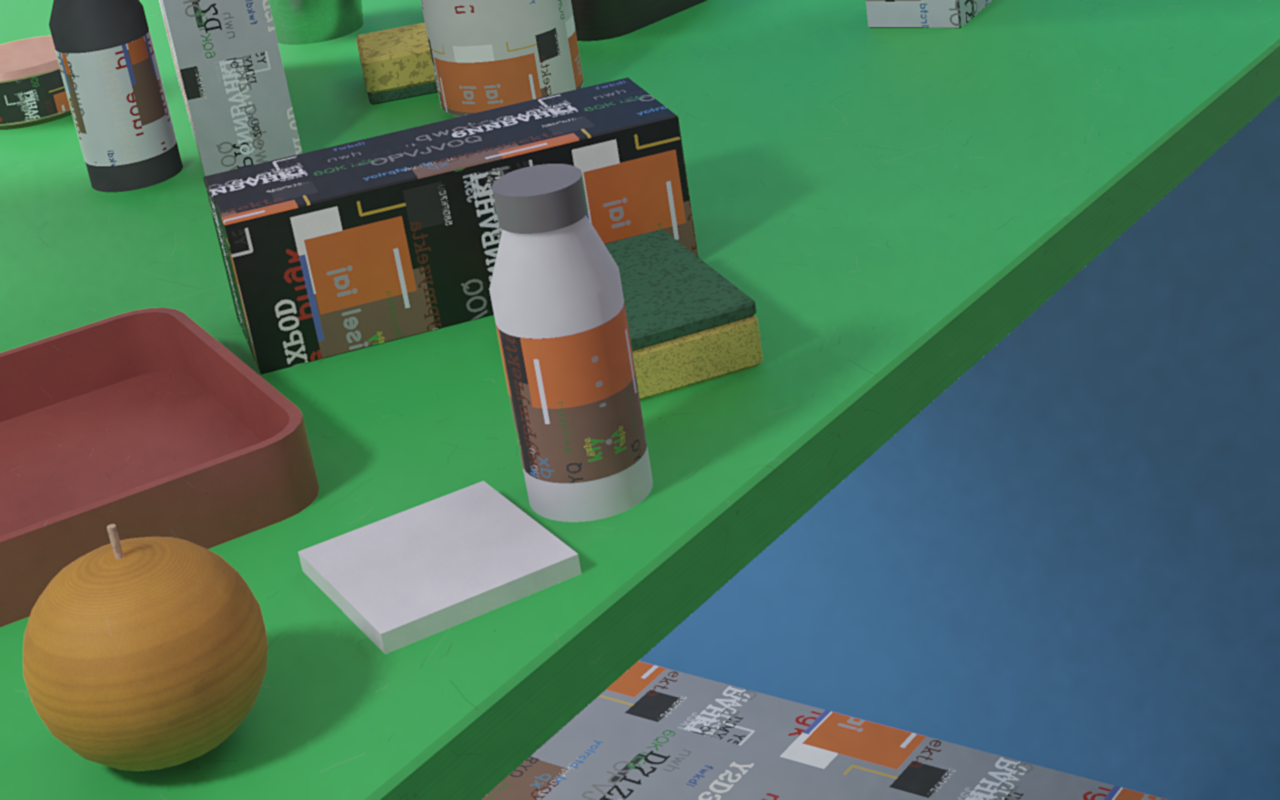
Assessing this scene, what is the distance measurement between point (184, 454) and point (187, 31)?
0.354 m

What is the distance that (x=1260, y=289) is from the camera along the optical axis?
1.624 metres

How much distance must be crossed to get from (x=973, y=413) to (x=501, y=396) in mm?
1047

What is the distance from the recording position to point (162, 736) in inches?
23.92

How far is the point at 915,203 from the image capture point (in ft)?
3.165

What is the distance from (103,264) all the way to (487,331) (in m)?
0.248

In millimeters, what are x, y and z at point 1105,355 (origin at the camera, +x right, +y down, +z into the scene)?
(374, -36, 1729)

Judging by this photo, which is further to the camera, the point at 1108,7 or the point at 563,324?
the point at 1108,7

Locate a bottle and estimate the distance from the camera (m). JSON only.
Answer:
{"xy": [566, 350], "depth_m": 0.710}

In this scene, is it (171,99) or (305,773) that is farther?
(171,99)

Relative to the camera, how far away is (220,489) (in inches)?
29.70

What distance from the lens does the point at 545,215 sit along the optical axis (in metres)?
0.697

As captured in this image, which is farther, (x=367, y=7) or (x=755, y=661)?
(x=755, y=661)

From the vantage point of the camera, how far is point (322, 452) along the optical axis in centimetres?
81.8

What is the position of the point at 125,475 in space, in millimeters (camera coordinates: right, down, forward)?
(-195, 29, 817)

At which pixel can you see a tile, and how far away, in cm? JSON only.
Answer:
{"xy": [437, 565], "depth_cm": 70.8}

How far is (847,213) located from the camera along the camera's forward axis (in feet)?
3.168

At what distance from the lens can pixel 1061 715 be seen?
191.8 cm

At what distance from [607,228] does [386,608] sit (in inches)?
10.93
